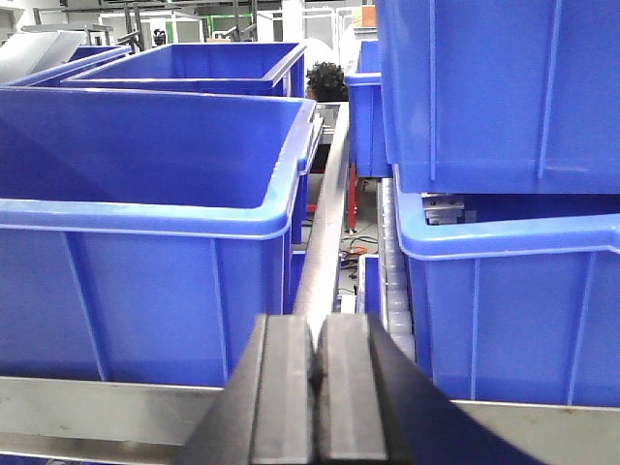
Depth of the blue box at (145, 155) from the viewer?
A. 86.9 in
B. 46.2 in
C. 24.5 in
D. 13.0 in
C

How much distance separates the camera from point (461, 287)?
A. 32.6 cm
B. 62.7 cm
A

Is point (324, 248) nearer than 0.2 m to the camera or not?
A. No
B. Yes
A

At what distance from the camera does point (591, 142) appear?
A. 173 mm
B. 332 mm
B

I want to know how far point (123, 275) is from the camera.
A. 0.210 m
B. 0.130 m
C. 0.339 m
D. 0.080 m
C

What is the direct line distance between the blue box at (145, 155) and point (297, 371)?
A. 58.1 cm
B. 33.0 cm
A

